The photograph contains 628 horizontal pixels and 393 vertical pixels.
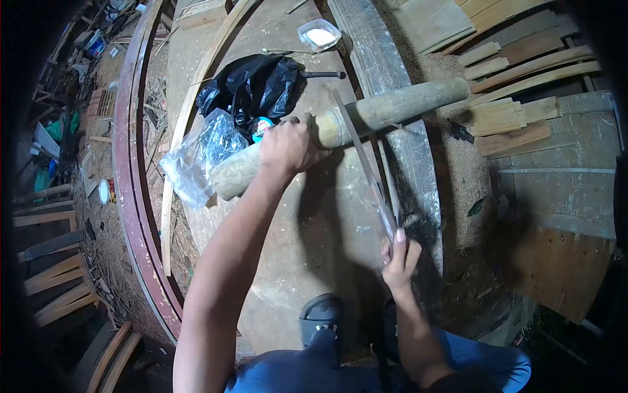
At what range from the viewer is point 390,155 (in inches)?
18.77

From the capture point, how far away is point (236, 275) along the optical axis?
0.730 feet

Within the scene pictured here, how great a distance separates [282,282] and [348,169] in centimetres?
31.6

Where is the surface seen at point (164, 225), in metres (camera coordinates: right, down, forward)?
(-0.410, 0.060, 0.406)

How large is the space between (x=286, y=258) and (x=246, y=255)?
0.23 metres

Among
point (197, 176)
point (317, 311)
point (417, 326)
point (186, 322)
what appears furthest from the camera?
point (317, 311)

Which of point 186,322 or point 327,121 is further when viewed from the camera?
point 327,121

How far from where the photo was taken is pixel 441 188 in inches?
41.68

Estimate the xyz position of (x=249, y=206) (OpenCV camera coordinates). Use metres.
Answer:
(-0.101, 0.005, 0.270)

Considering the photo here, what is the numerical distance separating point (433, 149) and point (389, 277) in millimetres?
1012

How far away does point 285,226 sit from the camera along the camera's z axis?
455 millimetres

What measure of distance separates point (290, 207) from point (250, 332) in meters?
0.39

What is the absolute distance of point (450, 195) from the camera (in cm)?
106.6

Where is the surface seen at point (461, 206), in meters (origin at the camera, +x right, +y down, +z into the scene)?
(0.904, 0.026, 1.081)

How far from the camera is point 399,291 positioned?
0.32 m

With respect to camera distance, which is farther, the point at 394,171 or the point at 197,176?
the point at 394,171

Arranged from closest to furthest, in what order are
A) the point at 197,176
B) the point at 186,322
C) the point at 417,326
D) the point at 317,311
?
the point at 186,322 → the point at 417,326 → the point at 197,176 → the point at 317,311

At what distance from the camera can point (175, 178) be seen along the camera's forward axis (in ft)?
1.19

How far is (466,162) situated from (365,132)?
104.0 centimetres

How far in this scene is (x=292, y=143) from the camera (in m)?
0.33

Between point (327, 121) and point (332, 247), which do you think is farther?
point (332, 247)

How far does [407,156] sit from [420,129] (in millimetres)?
90

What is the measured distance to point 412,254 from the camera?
29.9 cm
